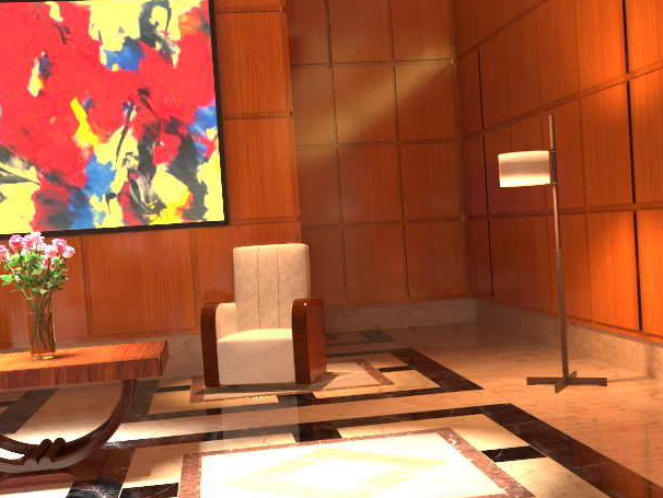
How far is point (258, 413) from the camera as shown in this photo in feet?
18.7

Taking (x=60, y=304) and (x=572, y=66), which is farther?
(x=60, y=304)

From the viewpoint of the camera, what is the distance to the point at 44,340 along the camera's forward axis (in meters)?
4.59

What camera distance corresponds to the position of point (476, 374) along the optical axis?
21.5 ft

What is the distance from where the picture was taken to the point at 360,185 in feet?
32.0

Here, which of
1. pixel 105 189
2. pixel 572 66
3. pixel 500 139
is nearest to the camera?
pixel 572 66

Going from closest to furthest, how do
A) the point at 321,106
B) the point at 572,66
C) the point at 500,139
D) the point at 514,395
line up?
1. the point at 514,395
2. the point at 572,66
3. the point at 500,139
4. the point at 321,106

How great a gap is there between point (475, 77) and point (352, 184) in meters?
1.60

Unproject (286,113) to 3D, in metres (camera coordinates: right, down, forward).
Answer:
(-0.35, -1.04, 7.48)

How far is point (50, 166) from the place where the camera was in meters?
7.19

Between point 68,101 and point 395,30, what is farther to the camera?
point 395,30

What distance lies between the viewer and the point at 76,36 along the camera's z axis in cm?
719

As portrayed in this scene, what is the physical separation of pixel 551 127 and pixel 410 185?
400cm

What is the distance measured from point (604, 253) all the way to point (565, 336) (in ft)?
2.85

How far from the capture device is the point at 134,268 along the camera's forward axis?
733cm

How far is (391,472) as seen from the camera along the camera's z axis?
4125 millimetres

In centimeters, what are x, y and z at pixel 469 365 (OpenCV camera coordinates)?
(101, 84, 700)

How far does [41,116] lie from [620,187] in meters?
4.13

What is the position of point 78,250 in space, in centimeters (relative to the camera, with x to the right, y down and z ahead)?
(-187, 1, 728)

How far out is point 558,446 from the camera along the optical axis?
4371 millimetres

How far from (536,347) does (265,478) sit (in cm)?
400

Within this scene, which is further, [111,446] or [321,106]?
[321,106]

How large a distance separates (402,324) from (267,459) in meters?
5.43
